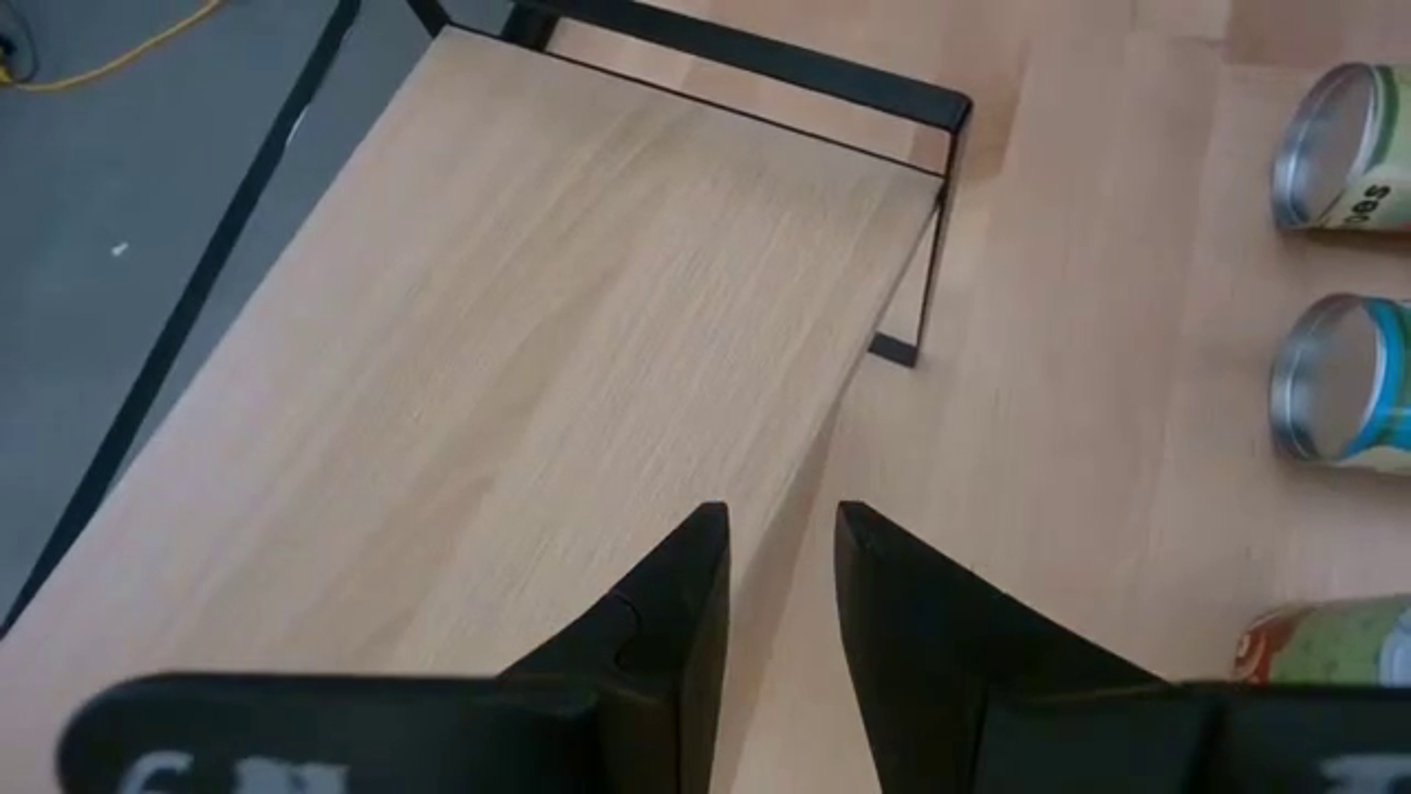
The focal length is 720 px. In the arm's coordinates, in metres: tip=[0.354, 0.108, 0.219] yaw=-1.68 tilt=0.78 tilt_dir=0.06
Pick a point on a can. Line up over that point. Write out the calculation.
Can: at (1345, 153)
Going straight down, the gripper lands at: (804, 603)
Offset right in the image ≈ 0.227 m
Offset up in the image ≈ 0.184 m
Image right, in the arm's axes = (cos(yaw), sin(yaw)) = (cos(-1.68), sin(-1.68)) = (-0.109, -0.994)
Image up, in the arm's axes = (-sin(yaw), cos(yaw)) = (0.994, -0.109)
Move = offset right * image right + offset up * image up = 0.227 * (-0.109, -0.994) + 0.184 * (0.994, -0.109) = (0.158, -0.246) m
Target = tip + move = (0.354, 0.108) + (0.158, -0.246) = (0.512, -0.138) m
Distance to move = sqrt(0.158^2 + (-0.246)^2) = 0.292 m
Lined up before the move (within 0.02 m)? 0.292 >= 0.02, so no
